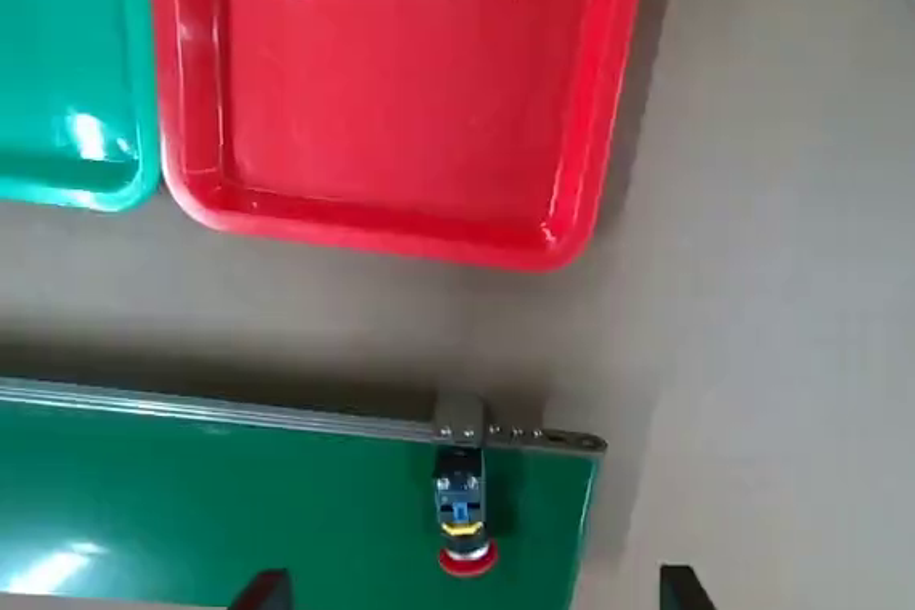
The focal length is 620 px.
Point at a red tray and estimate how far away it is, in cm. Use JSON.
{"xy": [419, 109], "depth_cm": 38.6}
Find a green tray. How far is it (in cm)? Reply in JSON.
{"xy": [81, 145], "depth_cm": 38.7}
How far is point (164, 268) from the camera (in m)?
0.421
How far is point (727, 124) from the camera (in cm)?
39.8
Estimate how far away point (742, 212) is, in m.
0.418
